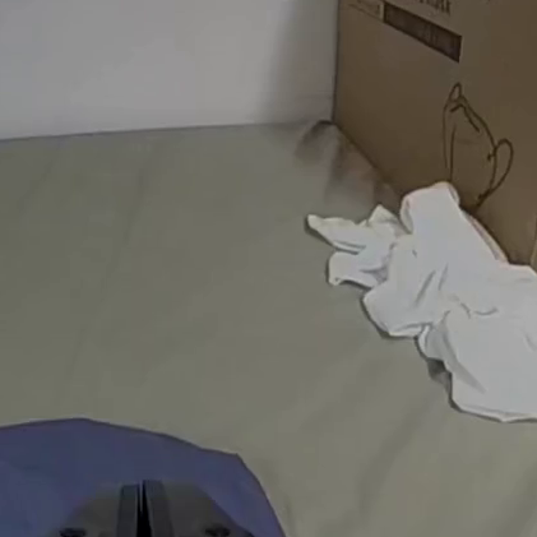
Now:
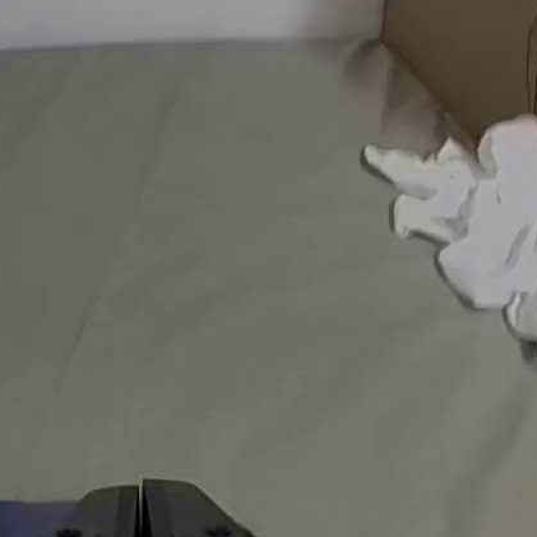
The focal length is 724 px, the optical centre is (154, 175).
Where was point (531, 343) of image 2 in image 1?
[436, 362]
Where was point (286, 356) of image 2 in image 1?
[232, 378]
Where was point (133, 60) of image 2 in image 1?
[111, 146]
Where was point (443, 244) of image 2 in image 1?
[367, 289]
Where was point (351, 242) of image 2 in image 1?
[297, 293]
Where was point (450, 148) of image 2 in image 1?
[380, 212]
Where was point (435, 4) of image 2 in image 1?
[372, 88]
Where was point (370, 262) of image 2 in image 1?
[313, 307]
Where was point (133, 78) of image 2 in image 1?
[111, 162]
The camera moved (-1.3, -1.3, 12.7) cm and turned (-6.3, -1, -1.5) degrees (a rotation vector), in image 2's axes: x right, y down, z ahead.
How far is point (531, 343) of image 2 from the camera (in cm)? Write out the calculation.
Same point in image 1: (436, 362)
Lens distortion: too large to triangulate
Estimated depth ~ 42.6 cm
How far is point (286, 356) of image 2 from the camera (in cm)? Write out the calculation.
Same point in image 1: (232, 378)
Lens distortion: small
Without the rotation = (232, 378) rotated by (6.3, 1, 1.5) degrees = (239, 297)
Disparity in y = 297 - 356 = -59 px
Pixels from centre = 297 - 175 = 122 px
Depth = (focal length * move down - pixels from centre * move ahead) / disparity = (724 * (-1.3) - 122 * 12.7) / (-59) = (-941.2 - 1549.4) / (-59) = -2490.6 / (-59) = 42.2 cm
